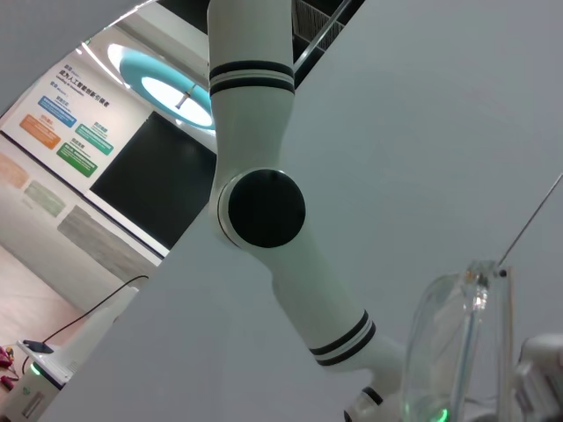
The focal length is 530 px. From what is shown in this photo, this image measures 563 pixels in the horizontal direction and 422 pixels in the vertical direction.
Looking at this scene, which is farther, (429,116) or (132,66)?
(132,66)

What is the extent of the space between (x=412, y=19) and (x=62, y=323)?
2.720 metres

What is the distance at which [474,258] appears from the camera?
0.732 m

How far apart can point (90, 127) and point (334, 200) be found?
6174 millimetres

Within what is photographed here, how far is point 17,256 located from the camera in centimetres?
349.8

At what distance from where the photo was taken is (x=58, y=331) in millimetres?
2759

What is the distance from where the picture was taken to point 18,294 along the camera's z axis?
296.9 cm

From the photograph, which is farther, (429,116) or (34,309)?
(34,309)

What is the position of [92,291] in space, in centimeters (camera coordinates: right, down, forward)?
(-133.0, 54.0, 366.7)

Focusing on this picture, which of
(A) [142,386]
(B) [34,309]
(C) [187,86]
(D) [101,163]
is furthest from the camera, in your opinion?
(D) [101,163]

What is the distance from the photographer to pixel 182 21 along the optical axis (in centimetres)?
424.1

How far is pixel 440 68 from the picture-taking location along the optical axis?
81.0 cm

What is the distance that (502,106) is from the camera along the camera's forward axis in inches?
30.70

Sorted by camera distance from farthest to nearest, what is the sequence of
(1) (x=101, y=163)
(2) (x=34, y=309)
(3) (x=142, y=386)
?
(1) (x=101, y=163) > (2) (x=34, y=309) > (3) (x=142, y=386)

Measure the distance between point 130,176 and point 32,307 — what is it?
7.990 ft

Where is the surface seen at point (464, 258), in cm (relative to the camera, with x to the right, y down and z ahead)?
(24.3, 6.4, 73.4)

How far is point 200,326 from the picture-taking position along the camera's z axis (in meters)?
0.759

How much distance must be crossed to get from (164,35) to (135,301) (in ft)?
12.664

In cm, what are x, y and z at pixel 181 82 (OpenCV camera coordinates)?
(-87.2, -107.7, 440.9)

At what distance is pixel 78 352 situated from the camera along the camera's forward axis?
6.400ft

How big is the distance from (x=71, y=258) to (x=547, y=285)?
3.901m

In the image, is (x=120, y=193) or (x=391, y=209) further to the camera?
(x=120, y=193)

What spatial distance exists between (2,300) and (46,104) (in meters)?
4.460
